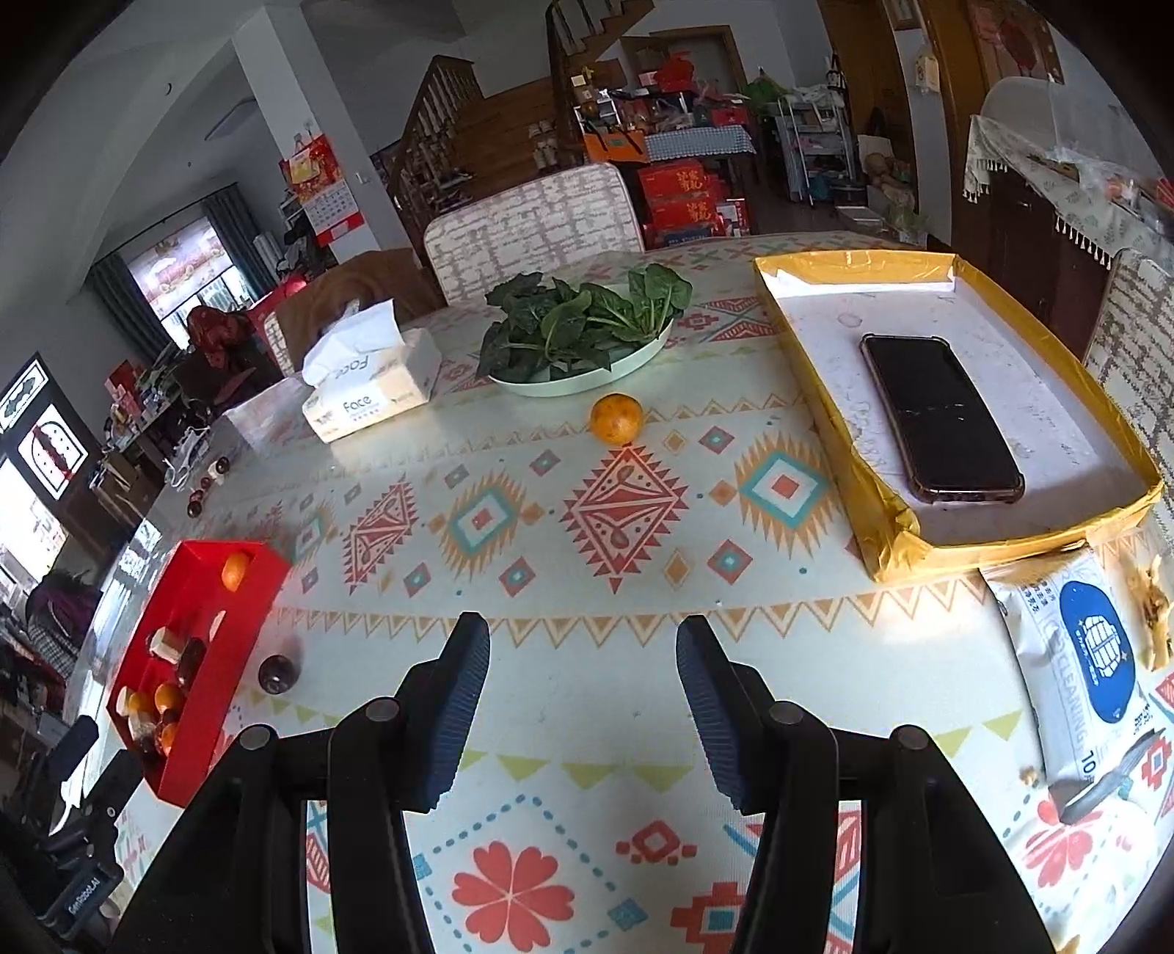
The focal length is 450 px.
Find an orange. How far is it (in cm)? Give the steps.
Position in the image: (617, 419)
Opposite edges: (592, 407), (640, 431)
Apparent size = sqrt((640 - 592)^2 + (431 - 407)^2) = 54 px
Physical size ≈ 3.4 cm
Distance = focal length * physical size / apparent size = 450 * 3.4 / 54 = 28.3 cm
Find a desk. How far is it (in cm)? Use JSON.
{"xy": [514, 470], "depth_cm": 30.9}
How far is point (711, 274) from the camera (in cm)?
43.6
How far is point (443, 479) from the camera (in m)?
0.330
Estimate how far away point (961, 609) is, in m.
0.149
